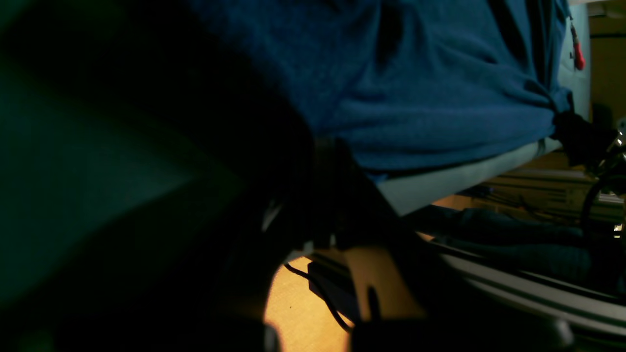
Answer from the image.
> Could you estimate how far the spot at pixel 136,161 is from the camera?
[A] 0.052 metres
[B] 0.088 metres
[B]
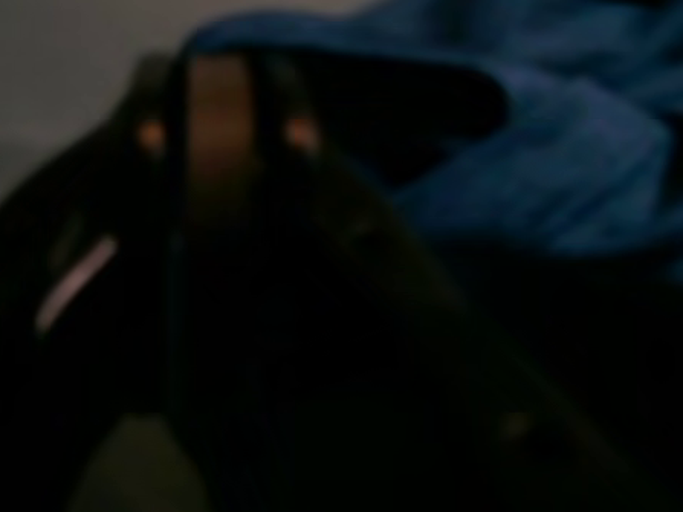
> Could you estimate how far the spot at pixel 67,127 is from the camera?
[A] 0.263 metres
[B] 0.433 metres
[A]
